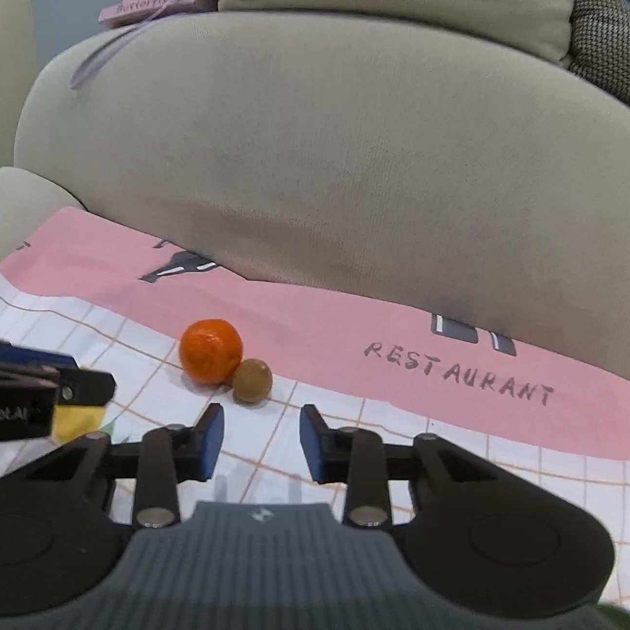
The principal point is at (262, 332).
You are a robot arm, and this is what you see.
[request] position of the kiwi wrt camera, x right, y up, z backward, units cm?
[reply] (-0.8, -3.6, -23.3)
